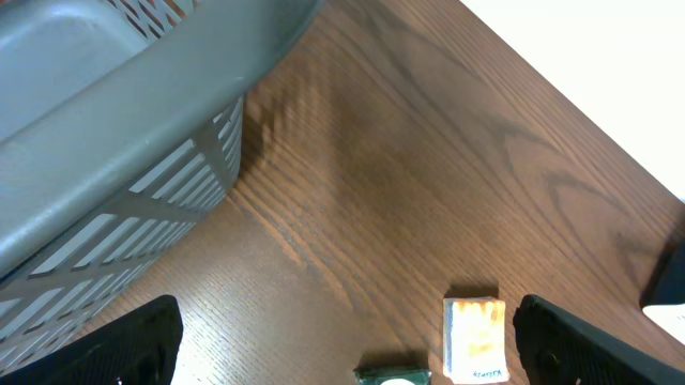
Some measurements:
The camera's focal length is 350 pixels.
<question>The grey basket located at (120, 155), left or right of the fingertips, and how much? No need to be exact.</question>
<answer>2 inches left</answer>
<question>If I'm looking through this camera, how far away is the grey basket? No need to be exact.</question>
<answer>3 inches</answer>
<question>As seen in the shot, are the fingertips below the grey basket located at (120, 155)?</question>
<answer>yes</answer>
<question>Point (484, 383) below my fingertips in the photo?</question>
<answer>yes</answer>
